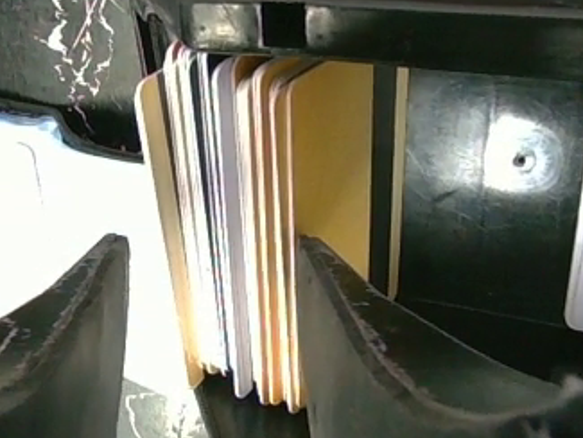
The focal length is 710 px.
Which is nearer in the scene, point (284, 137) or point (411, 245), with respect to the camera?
point (284, 137)

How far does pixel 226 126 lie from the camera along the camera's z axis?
0.13 meters

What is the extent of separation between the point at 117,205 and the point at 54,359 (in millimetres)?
150

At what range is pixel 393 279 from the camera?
0.649 feet

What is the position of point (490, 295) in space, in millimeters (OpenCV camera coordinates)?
(54, 20, 199)

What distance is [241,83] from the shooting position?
12.8 centimetres

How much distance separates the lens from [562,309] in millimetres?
192

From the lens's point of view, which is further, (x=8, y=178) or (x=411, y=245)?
(x=8, y=178)

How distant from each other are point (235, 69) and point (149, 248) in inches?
4.60

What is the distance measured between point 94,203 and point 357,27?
15.3cm

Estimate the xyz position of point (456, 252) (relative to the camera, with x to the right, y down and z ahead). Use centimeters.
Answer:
(4.4, 0.9, 19.7)

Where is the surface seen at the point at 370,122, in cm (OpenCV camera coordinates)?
(1.7, -2.1, 15.5)

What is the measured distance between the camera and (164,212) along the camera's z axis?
0.15 m

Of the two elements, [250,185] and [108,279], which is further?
[250,185]

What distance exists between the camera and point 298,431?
0.570ft

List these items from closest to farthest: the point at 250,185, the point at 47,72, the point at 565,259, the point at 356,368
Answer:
1. the point at 356,368
2. the point at 250,185
3. the point at 565,259
4. the point at 47,72

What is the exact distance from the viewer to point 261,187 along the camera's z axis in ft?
0.45

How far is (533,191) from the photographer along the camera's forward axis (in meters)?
0.18

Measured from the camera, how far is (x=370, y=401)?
0.08m

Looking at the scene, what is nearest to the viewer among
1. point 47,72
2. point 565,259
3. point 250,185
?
point 250,185

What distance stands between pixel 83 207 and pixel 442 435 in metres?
0.20

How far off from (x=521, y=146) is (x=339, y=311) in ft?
0.30

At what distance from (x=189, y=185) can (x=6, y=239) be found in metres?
0.14
